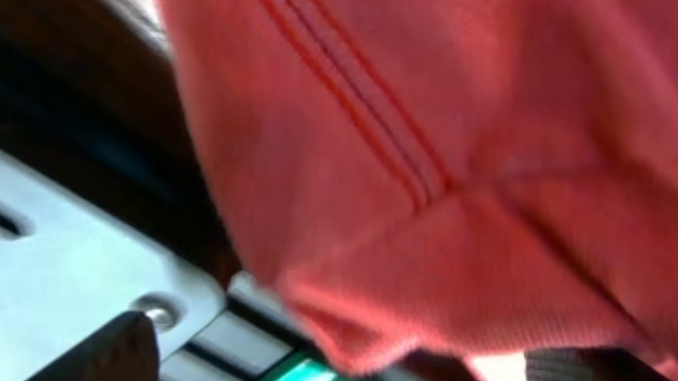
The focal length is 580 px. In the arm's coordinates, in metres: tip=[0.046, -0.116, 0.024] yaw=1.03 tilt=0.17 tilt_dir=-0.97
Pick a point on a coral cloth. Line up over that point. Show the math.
Coral cloth: pixel (539, 20)
Spot straight below the gripper: (337, 333)
Error right in the picture ≈ 0.028 m
Error up in the picture ≈ 0.046 m
Picture right, in the arm's axes = (cos(yaw), sin(yaw)) = (cos(1.03), sin(1.03)) = (0.515, 0.857)
Picture up, in the arm's axes = (-sin(yaw), cos(yaw)) = (-0.857, 0.515)
Move = error right × picture right + error up × picture up = 0.028 × (0.515, 0.857) + 0.046 × (-0.857, 0.515) = (-0.025, 0.048) m
Target = tip + move = (0.046, -0.116) + (-0.025, 0.048) = (0.021, -0.068) m
Distance to move = √((-0.025)² + 0.048²) = 0.054 m
Lined up before moving (within 0.02 m)? 0.054 ≥ 0.02, so no
